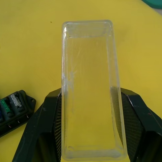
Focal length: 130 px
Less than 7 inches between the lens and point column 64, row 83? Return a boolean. true
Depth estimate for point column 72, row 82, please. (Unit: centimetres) 9.4 centimetres
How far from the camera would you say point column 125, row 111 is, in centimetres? 7.7 centimetres
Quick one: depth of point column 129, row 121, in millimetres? 72 millimetres
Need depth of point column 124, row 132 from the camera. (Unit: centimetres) 7.7 centimetres
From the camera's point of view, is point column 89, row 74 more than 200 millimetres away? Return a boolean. false
